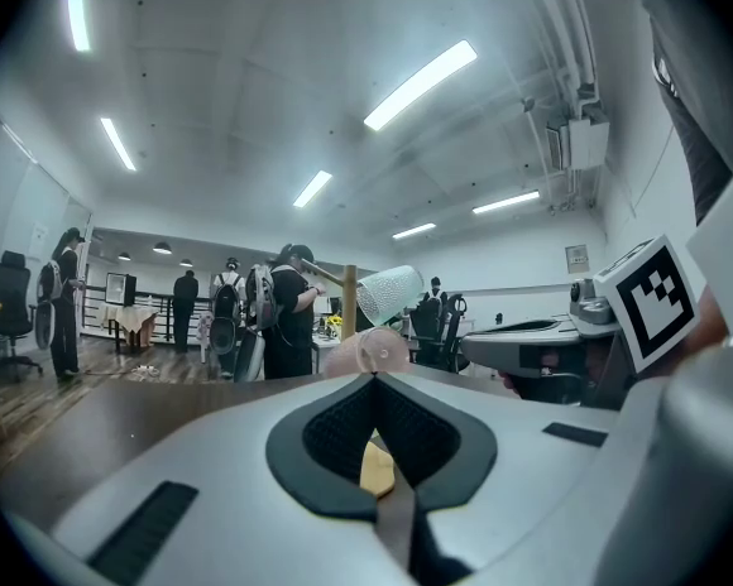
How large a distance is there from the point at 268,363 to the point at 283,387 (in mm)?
820

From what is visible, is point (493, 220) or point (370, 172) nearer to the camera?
point (370, 172)

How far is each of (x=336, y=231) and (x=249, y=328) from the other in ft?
14.628

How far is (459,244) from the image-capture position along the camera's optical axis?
481.2 centimetres

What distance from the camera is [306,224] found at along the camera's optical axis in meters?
4.557

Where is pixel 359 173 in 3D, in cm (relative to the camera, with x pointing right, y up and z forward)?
(-13.9, 232.5, 330.7)

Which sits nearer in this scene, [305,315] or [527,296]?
[305,315]

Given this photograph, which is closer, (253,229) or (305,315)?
(305,315)

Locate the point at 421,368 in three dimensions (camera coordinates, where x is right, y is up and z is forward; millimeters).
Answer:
(256, -355, 847)

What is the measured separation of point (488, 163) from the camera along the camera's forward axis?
8.245 feet

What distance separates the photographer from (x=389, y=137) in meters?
2.380

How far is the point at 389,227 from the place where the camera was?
5.307m

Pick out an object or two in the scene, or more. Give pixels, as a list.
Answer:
- pink cup (363,351)

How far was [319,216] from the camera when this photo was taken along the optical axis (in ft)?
15.830

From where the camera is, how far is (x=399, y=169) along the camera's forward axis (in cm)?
303.0

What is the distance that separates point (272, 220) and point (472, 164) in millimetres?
4296

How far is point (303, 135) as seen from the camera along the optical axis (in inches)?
94.47

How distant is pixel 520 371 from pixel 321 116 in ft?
10.886
